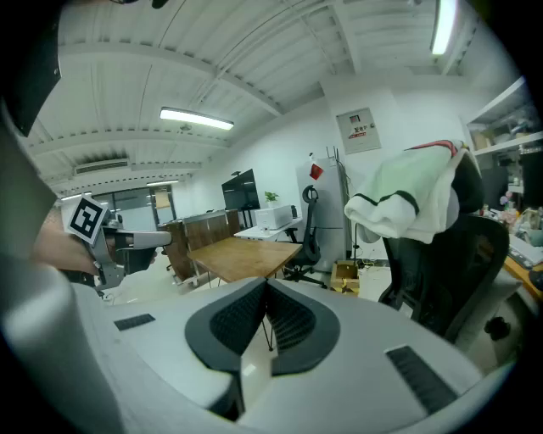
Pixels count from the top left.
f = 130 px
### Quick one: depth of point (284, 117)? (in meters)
2.07 m

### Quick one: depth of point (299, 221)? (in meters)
1.87 m

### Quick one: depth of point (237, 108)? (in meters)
1.91 m

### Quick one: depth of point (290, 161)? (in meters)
2.22 m

